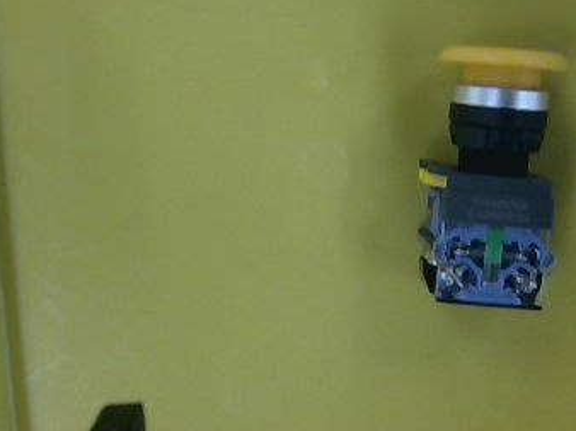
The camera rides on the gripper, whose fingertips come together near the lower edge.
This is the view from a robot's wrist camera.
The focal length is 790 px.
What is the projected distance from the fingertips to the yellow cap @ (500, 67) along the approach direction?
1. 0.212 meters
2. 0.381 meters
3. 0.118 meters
3. 0.118 meters
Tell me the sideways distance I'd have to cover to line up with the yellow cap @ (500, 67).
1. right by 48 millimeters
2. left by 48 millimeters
1. right by 48 millimeters
